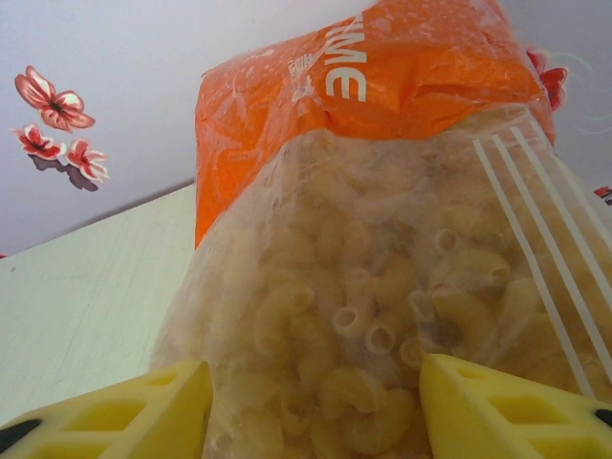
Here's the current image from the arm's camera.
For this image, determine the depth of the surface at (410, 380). 94 mm
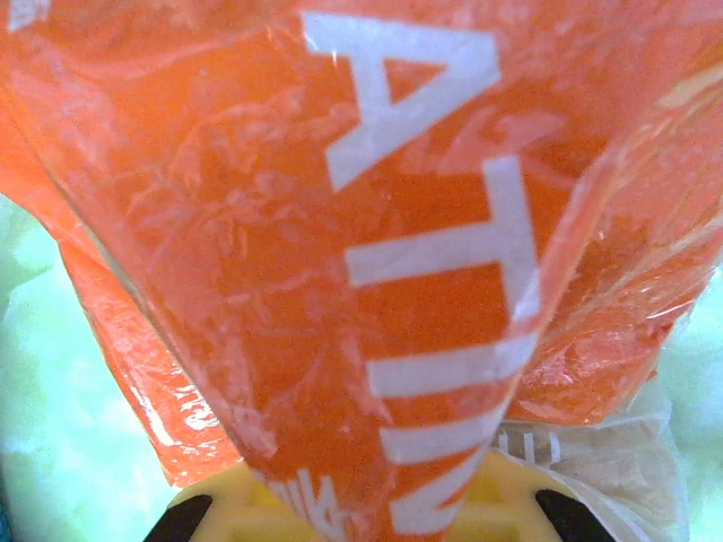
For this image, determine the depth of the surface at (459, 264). 51 mm
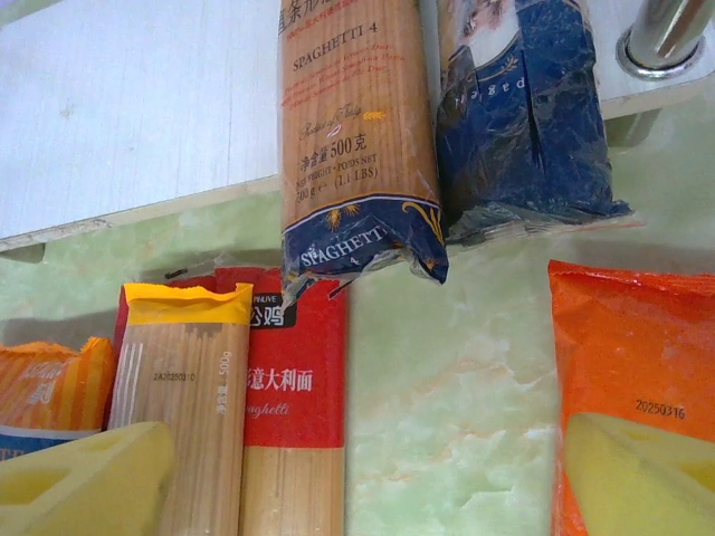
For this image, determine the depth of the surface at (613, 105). 188 mm
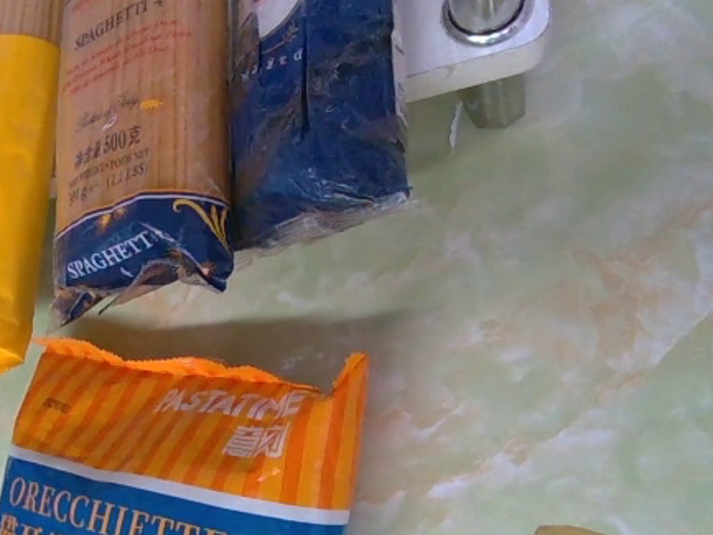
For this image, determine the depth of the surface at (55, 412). 270 mm
